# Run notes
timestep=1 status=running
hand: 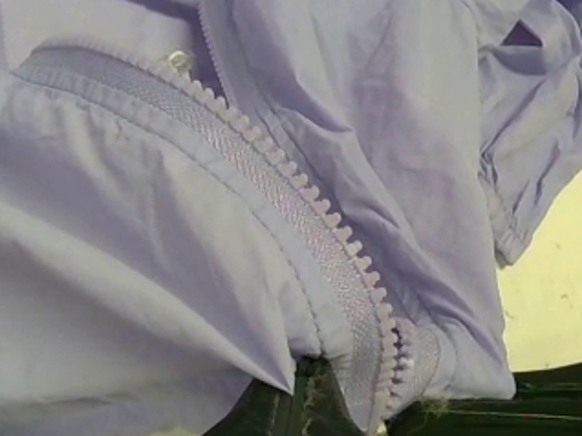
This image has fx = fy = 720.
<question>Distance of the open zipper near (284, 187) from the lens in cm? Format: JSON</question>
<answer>{"result_cm": 14.9}</answer>
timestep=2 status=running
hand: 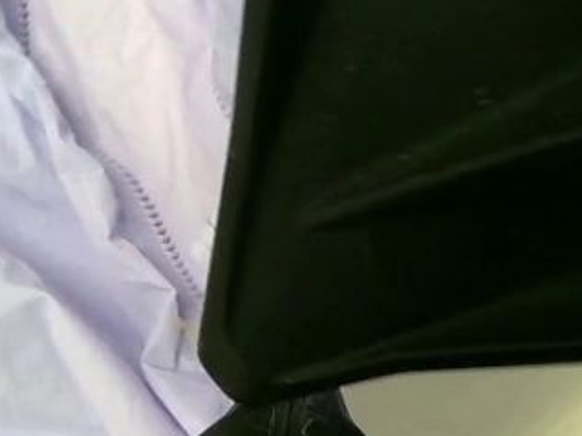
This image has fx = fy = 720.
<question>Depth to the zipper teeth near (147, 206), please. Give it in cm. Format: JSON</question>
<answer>{"result_cm": 25.9}</answer>
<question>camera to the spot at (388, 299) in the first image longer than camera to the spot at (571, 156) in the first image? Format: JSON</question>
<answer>{"result": false}</answer>
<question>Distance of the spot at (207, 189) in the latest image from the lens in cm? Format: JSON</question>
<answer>{"result_cm": 25.9}</answer>
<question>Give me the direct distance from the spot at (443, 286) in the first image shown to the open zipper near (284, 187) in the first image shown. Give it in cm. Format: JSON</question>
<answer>{"result_cm": 5.1}</answer>
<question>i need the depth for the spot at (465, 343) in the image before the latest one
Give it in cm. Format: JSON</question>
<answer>{"result_cm": 17.0}</answer>
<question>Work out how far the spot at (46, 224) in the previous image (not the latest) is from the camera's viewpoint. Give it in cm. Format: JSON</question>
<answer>{"result_cm": 15.1}</answer>
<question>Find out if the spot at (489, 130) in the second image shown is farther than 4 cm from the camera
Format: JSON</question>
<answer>{"result": true}</answer>
